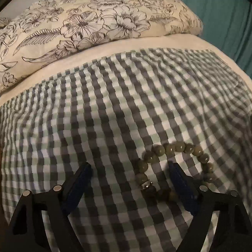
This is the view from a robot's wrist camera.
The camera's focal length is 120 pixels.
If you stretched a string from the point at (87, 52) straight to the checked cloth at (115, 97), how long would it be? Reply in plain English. Just about 185 millimeters.
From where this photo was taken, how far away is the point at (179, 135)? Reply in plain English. The camera is 125 millimeters from the point at (179, 135).
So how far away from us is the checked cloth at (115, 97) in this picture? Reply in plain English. Looks like 155 millimeters.
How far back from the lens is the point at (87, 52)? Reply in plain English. Maybe 241 millimeters.
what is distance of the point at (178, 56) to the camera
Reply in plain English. Roughly 187 millimeters from the viewpoint.
